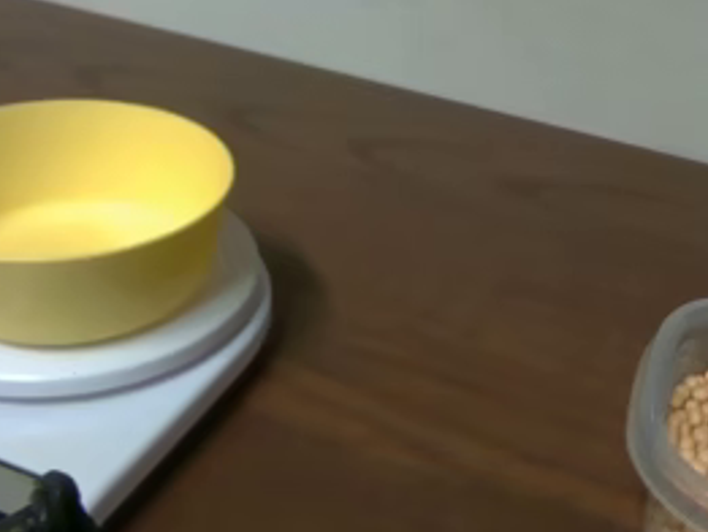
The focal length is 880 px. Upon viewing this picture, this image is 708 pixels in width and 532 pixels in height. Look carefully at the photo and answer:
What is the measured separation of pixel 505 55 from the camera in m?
0.614

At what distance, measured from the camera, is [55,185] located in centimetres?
39.2

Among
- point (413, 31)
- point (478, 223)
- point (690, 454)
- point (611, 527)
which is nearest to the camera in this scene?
point (690, 454)

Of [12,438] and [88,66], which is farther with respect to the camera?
[88,66]

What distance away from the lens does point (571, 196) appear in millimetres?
526

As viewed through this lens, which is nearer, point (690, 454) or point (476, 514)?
point (690, 454)

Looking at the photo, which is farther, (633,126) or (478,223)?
(633,126)

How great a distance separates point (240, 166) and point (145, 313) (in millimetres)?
216

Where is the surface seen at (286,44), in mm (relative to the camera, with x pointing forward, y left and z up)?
(681, 49, 168)

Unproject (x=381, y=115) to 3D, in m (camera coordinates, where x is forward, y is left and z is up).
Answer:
(0.610, -0.021, 0.104)

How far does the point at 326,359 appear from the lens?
1.283 feet

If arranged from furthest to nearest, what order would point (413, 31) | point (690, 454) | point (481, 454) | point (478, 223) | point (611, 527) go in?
point (413, 31) > point (478, 223) > point (481, 454) > point (611, 527) > point (690, 454)

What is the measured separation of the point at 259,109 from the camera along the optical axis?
60.4 cm

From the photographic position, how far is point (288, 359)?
1.280ft

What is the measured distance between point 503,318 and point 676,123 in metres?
0.256

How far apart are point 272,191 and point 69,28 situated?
0.289 m

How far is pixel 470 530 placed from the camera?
12.32 inches

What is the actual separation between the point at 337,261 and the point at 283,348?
0.245ft

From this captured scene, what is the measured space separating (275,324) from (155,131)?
98 mm

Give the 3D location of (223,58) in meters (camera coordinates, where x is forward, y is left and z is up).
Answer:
(0.675, 0.093, 0.154)

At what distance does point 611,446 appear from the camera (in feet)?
1.145

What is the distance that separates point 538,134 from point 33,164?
339 mm

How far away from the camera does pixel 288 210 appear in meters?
0.496
